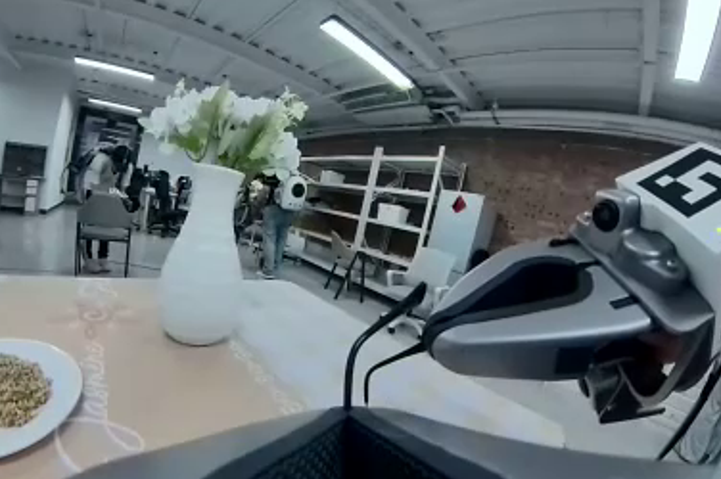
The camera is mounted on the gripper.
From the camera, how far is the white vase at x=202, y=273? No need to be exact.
29 cm

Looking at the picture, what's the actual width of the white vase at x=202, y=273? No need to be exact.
8 cm

